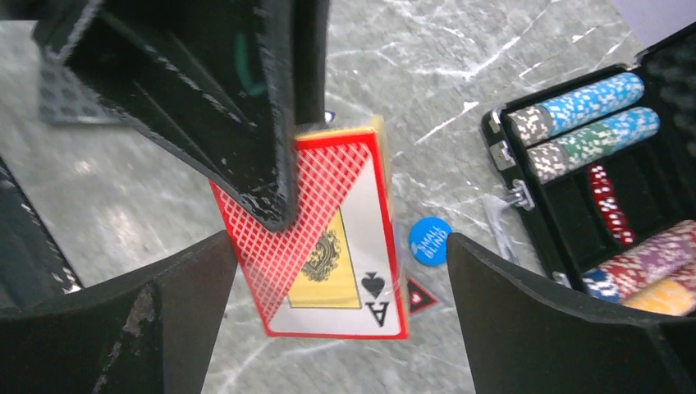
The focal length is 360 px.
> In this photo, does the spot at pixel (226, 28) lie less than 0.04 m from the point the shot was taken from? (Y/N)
N
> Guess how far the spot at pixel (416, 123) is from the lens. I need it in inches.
~15.5 in
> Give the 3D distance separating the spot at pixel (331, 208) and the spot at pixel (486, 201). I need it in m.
~0.307 m
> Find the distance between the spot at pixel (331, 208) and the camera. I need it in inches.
~5.0 in
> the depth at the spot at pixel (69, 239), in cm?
~30.4 cm
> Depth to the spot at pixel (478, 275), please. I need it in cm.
~11.0 cm
